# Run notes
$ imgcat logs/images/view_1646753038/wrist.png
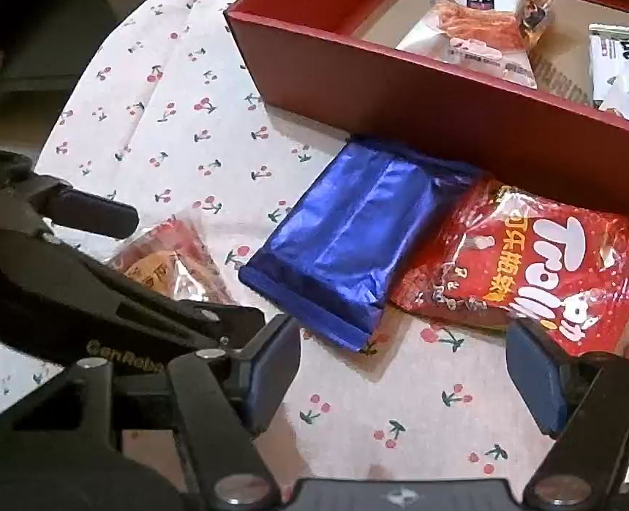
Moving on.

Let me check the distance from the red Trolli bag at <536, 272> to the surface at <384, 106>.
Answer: around 0.108 m
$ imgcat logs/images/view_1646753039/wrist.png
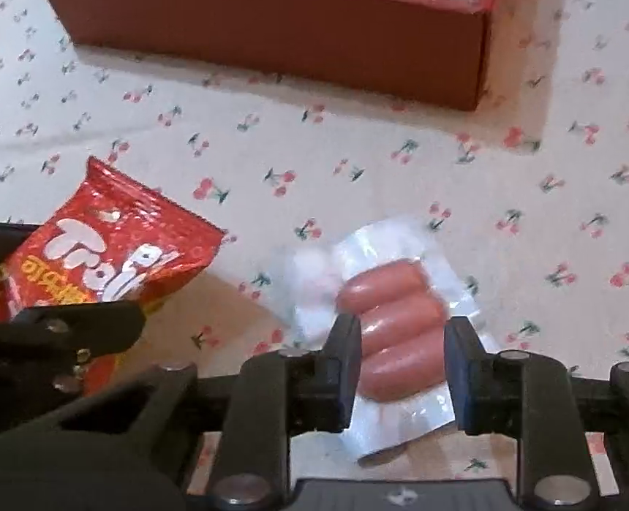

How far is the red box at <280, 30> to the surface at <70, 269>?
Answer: around 0.155 m
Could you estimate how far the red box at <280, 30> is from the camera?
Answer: around 0.259 m
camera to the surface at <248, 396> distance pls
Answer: around 0.084 m
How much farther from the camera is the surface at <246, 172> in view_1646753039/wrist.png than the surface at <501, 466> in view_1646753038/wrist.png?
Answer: 0.075 m
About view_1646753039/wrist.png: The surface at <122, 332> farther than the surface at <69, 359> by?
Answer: around 0.035 m
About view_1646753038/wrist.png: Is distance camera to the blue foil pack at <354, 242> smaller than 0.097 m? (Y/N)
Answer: N
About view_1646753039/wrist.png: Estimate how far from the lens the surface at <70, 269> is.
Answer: around 0.189 m
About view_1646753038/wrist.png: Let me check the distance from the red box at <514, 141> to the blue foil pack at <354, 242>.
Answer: around 0.083 m
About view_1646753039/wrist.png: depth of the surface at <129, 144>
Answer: around 0.288 m
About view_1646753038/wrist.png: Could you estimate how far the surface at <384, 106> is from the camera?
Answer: around 0.256 m
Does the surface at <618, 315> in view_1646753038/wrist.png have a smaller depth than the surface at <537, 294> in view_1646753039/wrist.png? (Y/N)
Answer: Y
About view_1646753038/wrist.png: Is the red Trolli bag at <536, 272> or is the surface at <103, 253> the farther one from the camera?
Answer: the surface at <103, 253>
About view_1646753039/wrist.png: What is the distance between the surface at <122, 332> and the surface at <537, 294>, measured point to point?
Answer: around 0.164 m
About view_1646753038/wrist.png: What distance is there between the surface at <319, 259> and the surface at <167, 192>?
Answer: around 0.118 m
